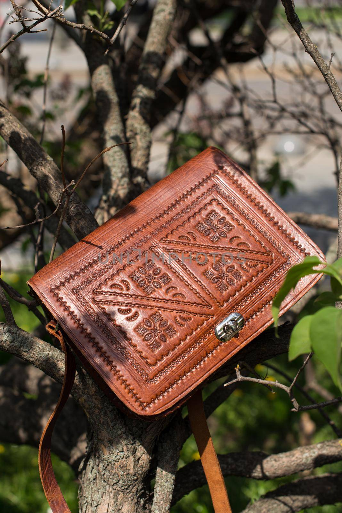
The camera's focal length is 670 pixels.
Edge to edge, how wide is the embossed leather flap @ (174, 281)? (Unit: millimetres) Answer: About 281 millimetres.
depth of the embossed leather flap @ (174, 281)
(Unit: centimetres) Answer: About 76.9 centimetres.
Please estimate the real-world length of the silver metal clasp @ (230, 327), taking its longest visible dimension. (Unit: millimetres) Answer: About 38 millimetres.
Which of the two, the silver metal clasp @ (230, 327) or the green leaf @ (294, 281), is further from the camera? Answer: The silver metal clasp.
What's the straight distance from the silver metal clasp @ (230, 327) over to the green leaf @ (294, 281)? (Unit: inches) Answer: About 7.4 inches.
